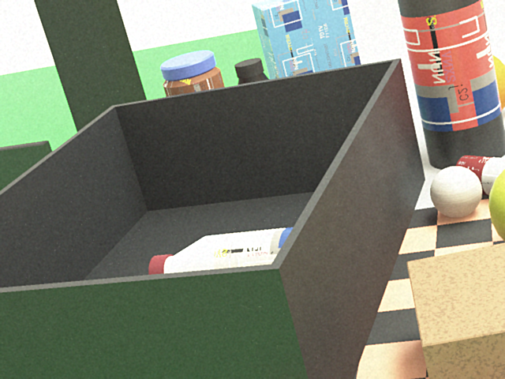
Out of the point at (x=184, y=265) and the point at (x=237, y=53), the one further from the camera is the point at (x=237, y=53).
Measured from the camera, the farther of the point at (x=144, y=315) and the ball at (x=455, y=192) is the ball at (x=455, y=192).
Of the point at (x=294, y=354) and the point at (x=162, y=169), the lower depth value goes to the point at (x=294, y=354).
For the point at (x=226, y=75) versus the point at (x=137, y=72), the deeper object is the point at (x=226, y=75).
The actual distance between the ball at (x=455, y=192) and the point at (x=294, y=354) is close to 29.8 centimetres.
